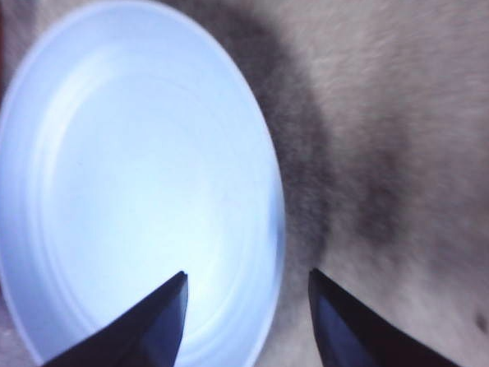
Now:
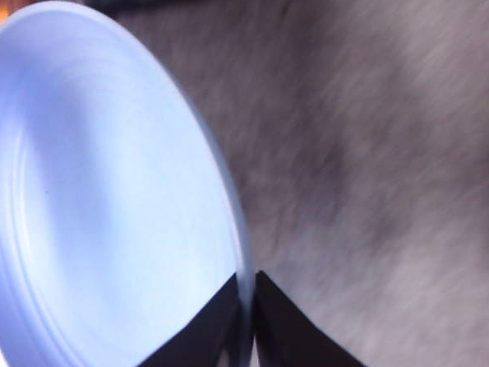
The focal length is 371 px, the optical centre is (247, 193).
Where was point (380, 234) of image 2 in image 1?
[322, 248]
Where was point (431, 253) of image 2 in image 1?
[374, 269]
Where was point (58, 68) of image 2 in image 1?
out of view
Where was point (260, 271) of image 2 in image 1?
on the gripper
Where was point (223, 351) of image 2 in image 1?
on the gripper
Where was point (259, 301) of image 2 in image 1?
on the gripper
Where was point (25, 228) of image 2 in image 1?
out of view
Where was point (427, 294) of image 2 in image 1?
hidden
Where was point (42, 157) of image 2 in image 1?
out of view
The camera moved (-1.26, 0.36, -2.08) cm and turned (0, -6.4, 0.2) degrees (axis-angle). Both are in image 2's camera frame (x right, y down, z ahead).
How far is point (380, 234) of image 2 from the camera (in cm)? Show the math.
In image 1: (322, 248)
Lens distortion: small
Without the rotation = (322, 248) rotated by (0, 6.4, -0.2) degrees = (367, 249)
Shift in y = 249 - 234 = 15 px
Pixels from centre = 249 - 193 = 56 px
Depth = (focal length * move down - pixels from centre * move ahead) / shift = (371 * 0.36 - 56 * (-2.08)) / 15 = (133.56 - (-116.48)) / 15 = 250.04 / 15 = 16.7 cm
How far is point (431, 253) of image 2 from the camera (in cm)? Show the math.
In image 1: (374, 269)
Lens distortion: small
Without the rotation = (374, 269) rotated by (0, 6.4, -0.2) degrees = (423, 272)
Shift in y = 272 - 253 = 19 px
Pixels from centre = 272 - 193 = 79 px
Depth = (focal length * move down - pixels from centre * move ahead) / shift = (371 * 0.36 - 79 * (-2.08)) / 19 = (133.56 - (-164.32)) / 19 = 297.88 / 19 = 15.7 cm
